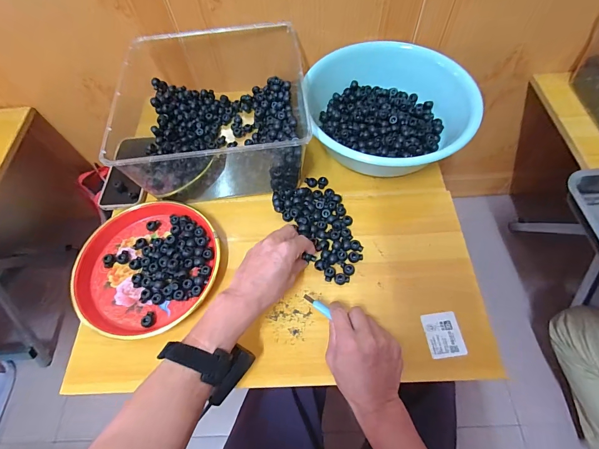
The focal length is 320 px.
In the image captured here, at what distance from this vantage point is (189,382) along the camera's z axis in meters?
0.33

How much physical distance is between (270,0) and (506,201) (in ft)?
3.10

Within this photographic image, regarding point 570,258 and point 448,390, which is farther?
point 570,258

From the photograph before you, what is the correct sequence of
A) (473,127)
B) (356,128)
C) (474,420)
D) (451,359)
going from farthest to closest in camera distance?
(474,420) → (356,128) → (473,127) → (451,359)

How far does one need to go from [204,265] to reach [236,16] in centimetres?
42.9

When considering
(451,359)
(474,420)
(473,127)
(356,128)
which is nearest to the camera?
(451,359)

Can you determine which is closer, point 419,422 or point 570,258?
point 419,422

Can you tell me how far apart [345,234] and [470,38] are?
1.415ft

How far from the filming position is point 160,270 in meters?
0.49

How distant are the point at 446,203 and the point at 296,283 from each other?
0.934 ft

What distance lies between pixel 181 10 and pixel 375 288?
0.55m

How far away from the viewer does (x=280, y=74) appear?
645 millimetres

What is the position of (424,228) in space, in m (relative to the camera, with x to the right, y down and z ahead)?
(0.201, 0.006, 0.513)

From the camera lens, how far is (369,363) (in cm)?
37.9

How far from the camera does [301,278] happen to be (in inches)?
19.33

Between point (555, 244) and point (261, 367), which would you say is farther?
point (555, 244)

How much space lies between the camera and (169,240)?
506 mm

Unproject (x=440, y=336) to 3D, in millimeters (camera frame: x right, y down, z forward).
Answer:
(196, 156, 442)

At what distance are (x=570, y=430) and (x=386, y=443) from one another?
0.72 m

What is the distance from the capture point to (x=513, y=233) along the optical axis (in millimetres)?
983

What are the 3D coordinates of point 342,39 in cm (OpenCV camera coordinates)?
(7.9, -34.3, 58.7)

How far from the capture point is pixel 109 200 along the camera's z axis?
56.9cm

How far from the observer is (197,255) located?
0.50 m
